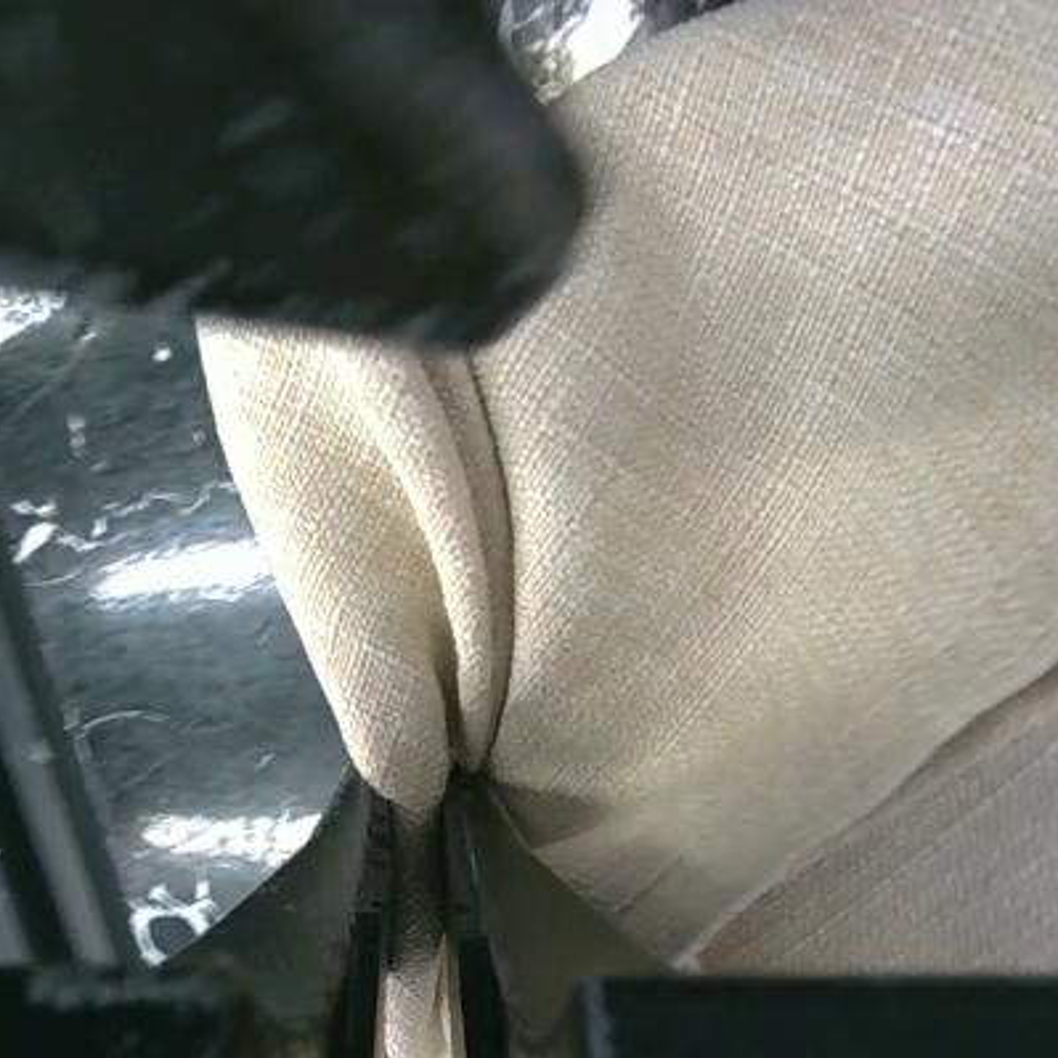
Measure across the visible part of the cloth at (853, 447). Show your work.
True size ≈ 7.8 cm
Endpoints: (608, 66), (1013, 694)
Size in the image = √((1013 - 608)² + (694 - 66)²) = 747 px
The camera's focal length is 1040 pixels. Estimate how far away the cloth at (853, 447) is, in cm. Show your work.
Depth = focal length · true size / size in the image = 1040 · 7.8 / 747 = 10.9 cm
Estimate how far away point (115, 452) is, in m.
0.174
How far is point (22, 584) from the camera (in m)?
0.200
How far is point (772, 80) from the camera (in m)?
0.101
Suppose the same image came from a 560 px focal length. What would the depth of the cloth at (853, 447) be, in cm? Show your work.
Depth = focal length · true size / size in the image = 560 · 7.8 / 747 = 5.8 cm
